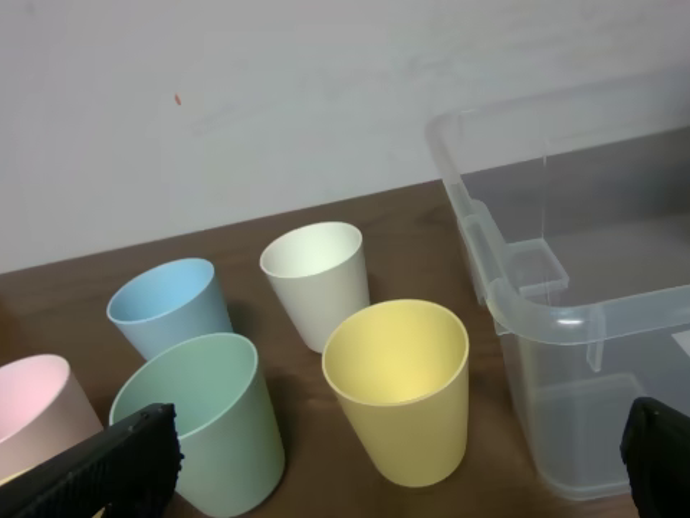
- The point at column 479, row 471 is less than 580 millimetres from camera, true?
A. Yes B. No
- A
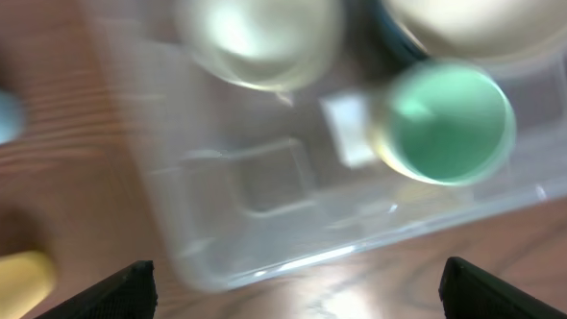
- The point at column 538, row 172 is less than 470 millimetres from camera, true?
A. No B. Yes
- B
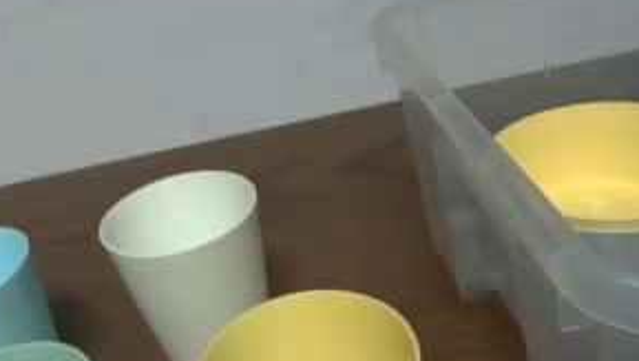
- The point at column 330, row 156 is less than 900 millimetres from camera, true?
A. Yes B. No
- A
